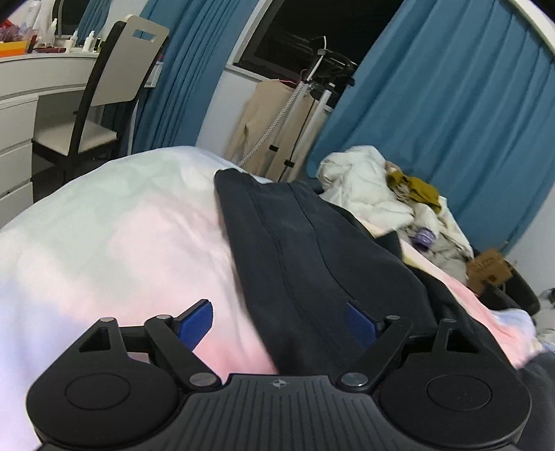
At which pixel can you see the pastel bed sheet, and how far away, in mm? column 121, row 243, 190 mm
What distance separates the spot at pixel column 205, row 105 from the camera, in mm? Roughly 1379 mm
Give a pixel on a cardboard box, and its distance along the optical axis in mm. column 489, row 267, 1191 mm
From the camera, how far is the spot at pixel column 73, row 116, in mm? Roughly 911 mm
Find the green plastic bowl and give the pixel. No green plastic bowl visible
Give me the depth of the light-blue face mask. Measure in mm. Not in frame
